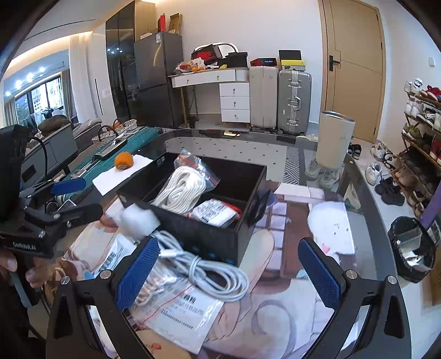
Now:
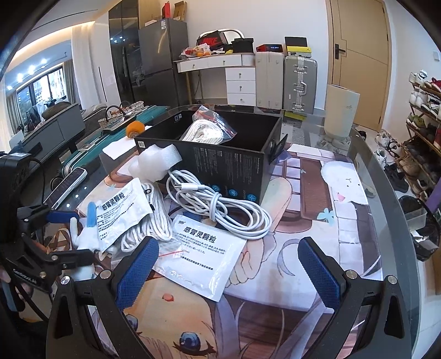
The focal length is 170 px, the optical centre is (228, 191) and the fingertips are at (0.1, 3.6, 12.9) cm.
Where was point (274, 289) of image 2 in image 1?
[247, 345]
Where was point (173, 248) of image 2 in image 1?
[158, 305]
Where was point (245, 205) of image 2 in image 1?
[222, 270]
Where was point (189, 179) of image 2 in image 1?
[169, 244]
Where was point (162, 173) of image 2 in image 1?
[143, 235]
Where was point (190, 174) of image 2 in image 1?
[170, 236]
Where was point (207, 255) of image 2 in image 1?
[188, 315]
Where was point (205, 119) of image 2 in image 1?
[187, 166]
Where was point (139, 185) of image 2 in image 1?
[124, 239]
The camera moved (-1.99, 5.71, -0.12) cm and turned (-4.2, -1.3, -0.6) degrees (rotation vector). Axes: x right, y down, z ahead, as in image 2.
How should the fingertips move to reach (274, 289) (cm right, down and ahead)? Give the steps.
Same point in image 1: (247, 345)
Lens distortion: too large to triangulate
Estimated depth ≈ 12.4 cm
Right of the camera ≈ 3.9 cm
Down from the camera ≈ 8.3 cm
From the fingertips = (right, down, depth) - fingertips = (3.9, 8.3, 12.4) - (0.1, 3.6, 12.9) = (3.8, 4.7, -0.5) cm
Is that point where the fingertips would close? no
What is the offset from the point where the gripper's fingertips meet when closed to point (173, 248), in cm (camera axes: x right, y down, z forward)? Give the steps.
Same point in image 1: (158, 305)
Lens distortion: too large to triangulate
Estimated depth ≈ 15.3 cm
Right of the camera ≈ -5.3 cm
Down from the camera ≈ 5.5 cm
From the fingertips = (right, down, depth) - fingertips = (-5.3, 5.5, 15.3) - (0.1, 3.6, 12.9) = (-5.4, 1.9, 2.4) cm
Is that point where the fingertips would close? no
